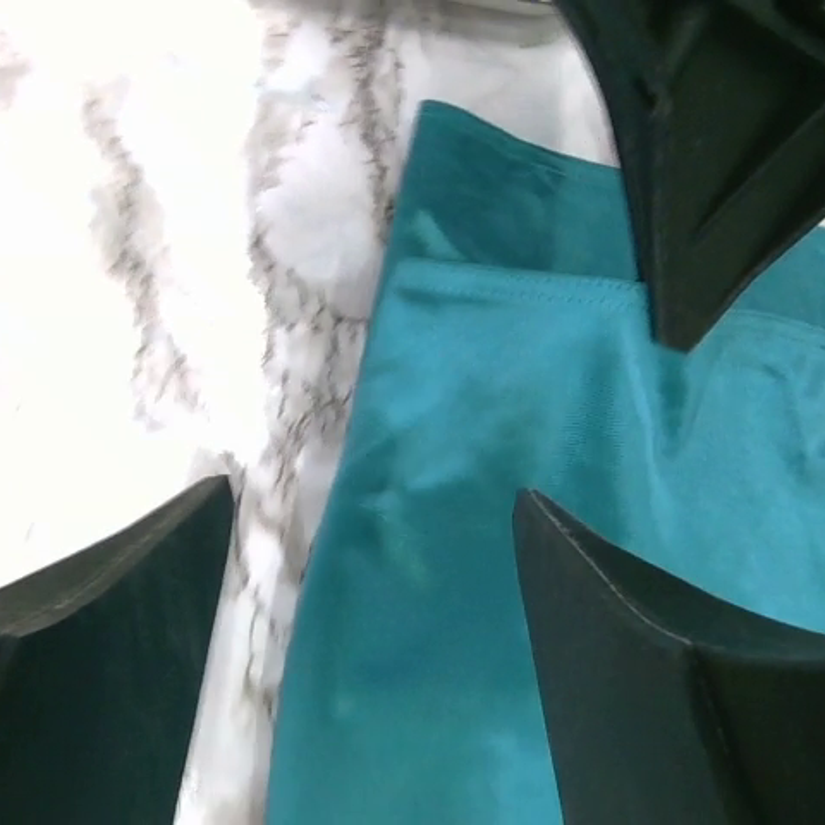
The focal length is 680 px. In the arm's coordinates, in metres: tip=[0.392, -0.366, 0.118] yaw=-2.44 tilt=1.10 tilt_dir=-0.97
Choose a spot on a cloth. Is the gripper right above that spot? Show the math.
Cloth: at (731, 463)
Going straight down, the gripper lands at: (336, 525)
Gap right in the picture ≈ 0.152 m
Gap up in the picture ≈ 0.025 m
Picture right, in the arm's axes = (cos(yaw), sin(yaw)) = (cos(-2.44), sin(-2.44)) = (-0.764, -0.645)
Picture up, in the arm's axes = (-sin(yaw), cos(yaw)) = (0.645, -0.764)
Move = gap right · picture right + gap up · picture up = 0.152 · (-0.764, -0.645) + 0.025 · (0.645, -0.764) = (-0.100, -0.117) m
Goal = tip + move = (0.392, -0.366) + (-0.100, -0.117) = (0.292, -0.483) m
Length of the move = √((-0.100)² + (-0.117)²) = 0.154 m
Lined up (within 0.02 m)? 0.154 ≥ 0.02, so no
